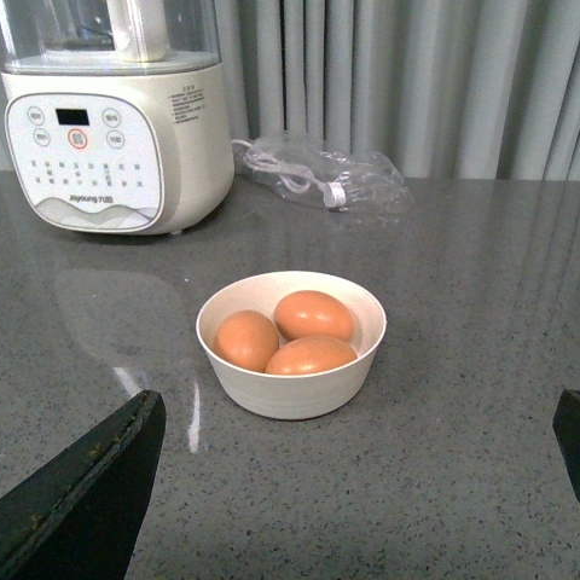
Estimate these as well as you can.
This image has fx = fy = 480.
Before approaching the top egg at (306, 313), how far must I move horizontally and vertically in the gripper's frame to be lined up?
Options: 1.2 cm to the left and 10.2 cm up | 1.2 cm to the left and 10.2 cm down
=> 1.2 cm to the left and 10.2 cm down
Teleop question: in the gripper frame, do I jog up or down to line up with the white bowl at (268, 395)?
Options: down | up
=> down
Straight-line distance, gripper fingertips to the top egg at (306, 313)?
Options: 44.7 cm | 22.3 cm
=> 22.3 cm
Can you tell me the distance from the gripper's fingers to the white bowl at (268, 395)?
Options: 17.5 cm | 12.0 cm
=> 17.5 cm
